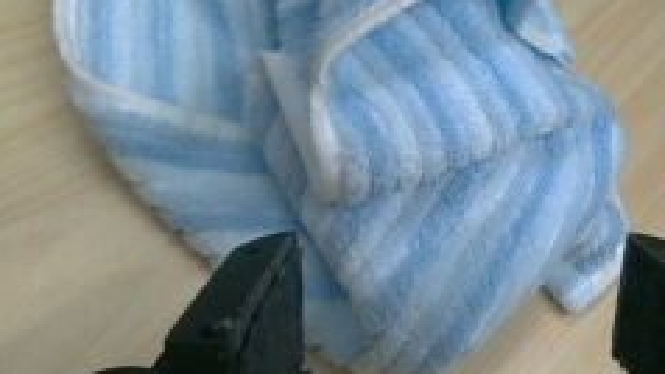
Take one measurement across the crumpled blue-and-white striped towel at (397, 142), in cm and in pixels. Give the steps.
Real size ≈ 14.3 cm
Edge pixels: (99, 142), (621, 142)
Size in the image = 621 - 99 = 522 px
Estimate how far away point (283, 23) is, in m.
0.167
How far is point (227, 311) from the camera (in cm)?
7.6
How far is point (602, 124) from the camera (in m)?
0.171
